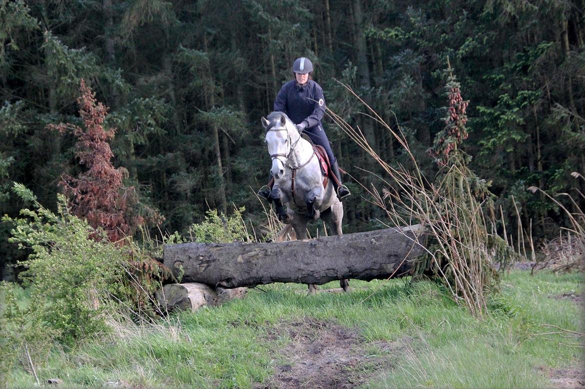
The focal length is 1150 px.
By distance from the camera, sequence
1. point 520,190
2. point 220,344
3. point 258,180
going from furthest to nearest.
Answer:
1. point 258,180
2. point 520,190
3. point 220,344

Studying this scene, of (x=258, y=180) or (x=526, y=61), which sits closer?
(x=526, y=61)

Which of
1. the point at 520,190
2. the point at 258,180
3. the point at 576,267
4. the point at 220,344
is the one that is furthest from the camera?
the point at 258,180

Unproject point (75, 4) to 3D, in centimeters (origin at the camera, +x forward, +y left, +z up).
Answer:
(4384, 828, 724)

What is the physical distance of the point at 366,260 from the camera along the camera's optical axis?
50.5ft

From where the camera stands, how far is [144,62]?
163ft

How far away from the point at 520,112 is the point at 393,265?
2289 centimetres

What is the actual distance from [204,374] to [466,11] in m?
30.9

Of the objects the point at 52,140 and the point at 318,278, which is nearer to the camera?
the point at 318,278

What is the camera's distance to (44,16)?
42625mm

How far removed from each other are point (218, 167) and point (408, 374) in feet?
117

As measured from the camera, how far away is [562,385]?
31.3 ft

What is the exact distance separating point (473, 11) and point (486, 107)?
537cm

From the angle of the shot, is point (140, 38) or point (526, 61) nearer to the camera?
point (526, 61)

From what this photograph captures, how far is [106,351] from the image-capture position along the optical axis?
41.6ft

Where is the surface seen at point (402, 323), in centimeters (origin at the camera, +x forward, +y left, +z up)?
(1312, -126, -148)

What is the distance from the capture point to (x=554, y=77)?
36437 millimetres

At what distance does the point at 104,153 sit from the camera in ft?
93.7

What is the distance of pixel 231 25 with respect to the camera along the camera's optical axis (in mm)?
49312

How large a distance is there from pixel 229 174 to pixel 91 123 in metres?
19.5

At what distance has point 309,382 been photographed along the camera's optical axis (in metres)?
11.2

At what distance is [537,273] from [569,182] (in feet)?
46.6

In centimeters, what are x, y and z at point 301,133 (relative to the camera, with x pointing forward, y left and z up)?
(1834, -14, 97)
